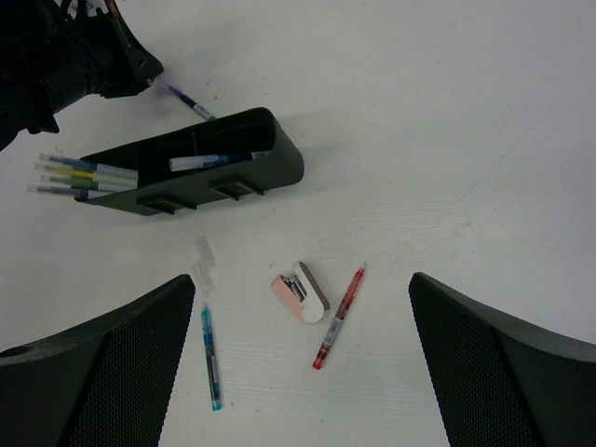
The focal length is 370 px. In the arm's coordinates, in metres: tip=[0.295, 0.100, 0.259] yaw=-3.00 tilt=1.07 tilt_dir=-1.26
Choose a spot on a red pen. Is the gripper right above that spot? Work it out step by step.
Red pen: at (350, 293)
Going straight down, the gripper lands at: (377, 283)
Offset right in the picture ≈ -0.027 m
Offset up in the picture ≈ -0.010 m
Picture right, in the arm's axes = (cos(yaw), sin(yaw)) = (cos(-3.00), sin(-3.00)) = (-0.990, -0.141)
Picture up, in the arm's axes = (-sin(yaw), cos(yaw)) = (0.141, -0.990)
Move = offset right × picture right + offset up × picture up = -0.027 × (-0.990, -0.141) + (-0.010) × (0.141, -0.990) = (0.025, 0.014) m
Goal = tip + move = (0.295, 0.100) + (0.025, 0.014) = (0.320, 0.114) m
Length of the move = √(0.025² + 0.014²) = 0.029 m
Lined up (within 0.02 m)? 0.029 ≥ 0.02, so no
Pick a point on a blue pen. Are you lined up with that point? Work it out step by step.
Blue pen: at (206, 316)
Going straight down, the gripper lands at: (377, 283)
Offset right in the picture ≈ -0.199 m
Offset up in the picture ≈ -0.036 m
Picture right, in the arm's axes = (cos(yaw), sin(yaw)) = (cos(-3.00), sin(-3.00)) = (-0.990, -0.141)
Picture up, in the arm's axes = (-sin(yaw), cos(yaw)) = (0.141, -0.990)
Move = offset right × picture right + offset up × picture up = -0.199 × (-0.990, -0.141) + (-0.036) × (0.141, -0.990) = (0.192, 0.064) m
Goal = tip + move = (0.295, 0.100) + (0.192, 0.064) = (0.487, 0.164) m
Length of the move = √(0.192² + 0.064²) = 0.202 m
Lined up (within 0.02 m)? 0.202 ≥ 0.02, so no
